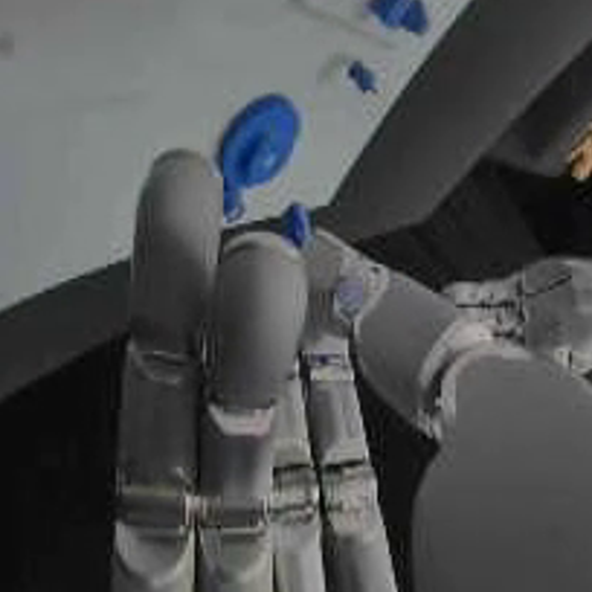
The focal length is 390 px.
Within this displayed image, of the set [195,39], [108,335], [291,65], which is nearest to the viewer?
[195,39]

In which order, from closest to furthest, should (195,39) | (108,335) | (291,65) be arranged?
(195,39) < (291,65) < (108,335)

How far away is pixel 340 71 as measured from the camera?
0.899 feet

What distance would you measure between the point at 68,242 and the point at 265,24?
0.14 metres

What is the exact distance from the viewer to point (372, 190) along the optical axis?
1.685ft

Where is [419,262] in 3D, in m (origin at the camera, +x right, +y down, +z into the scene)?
(0.436, -0.105, 1.367)

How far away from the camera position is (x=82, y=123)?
0.17 metres

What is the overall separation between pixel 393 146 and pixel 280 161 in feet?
0.70

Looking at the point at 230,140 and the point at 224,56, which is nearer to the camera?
the point at 224,56

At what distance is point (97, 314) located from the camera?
0.973ft

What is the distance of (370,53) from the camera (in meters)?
0.28

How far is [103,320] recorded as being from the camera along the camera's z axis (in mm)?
308

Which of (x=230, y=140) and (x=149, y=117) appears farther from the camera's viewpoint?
(x=230, y=140)

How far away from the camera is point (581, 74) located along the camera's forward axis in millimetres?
1033

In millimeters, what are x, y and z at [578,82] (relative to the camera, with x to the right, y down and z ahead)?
(886, -637, 1043)

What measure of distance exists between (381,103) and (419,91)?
0.06m

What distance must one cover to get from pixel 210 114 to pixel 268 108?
38 mm

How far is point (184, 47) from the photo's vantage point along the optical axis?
0.18 meters

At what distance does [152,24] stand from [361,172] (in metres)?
0.32

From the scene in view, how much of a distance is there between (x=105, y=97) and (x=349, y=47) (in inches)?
6.32

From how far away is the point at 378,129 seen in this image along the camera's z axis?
1.287 ft

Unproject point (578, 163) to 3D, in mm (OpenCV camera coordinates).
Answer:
(1449, -654, 1719)
